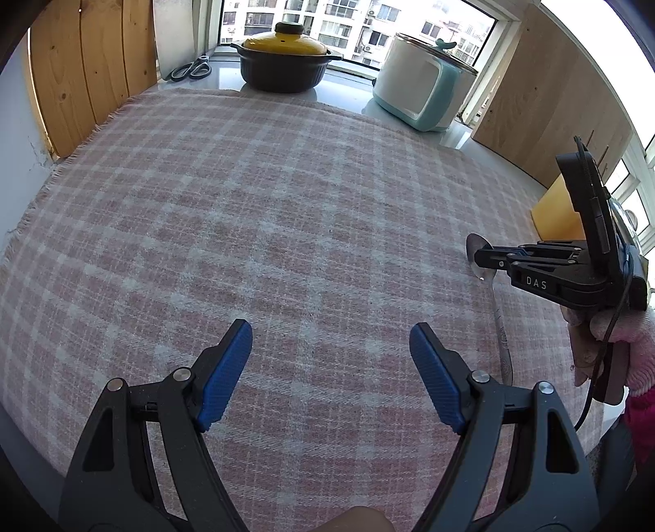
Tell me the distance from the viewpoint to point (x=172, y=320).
Maybe 14.6 cm.

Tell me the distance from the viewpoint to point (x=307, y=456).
Maybe 12.2 cm.

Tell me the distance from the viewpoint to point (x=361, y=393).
Maybe 15.2 cm.

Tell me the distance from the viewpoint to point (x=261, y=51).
Maybe 27.0 cm.

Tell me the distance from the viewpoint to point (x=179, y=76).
Maybe 33.5 cm.

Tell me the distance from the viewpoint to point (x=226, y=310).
Maybe 16.0 cm.

